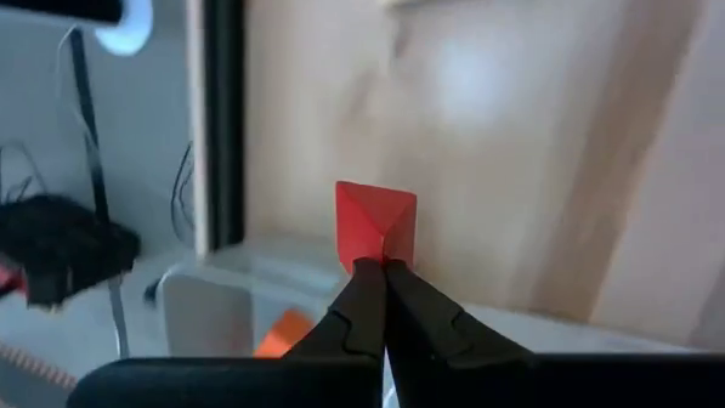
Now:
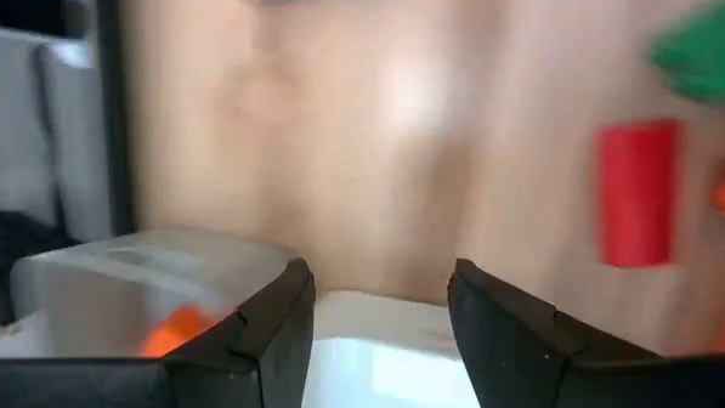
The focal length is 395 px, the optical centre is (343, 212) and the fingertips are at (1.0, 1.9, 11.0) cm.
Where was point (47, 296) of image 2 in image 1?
[174, 305]
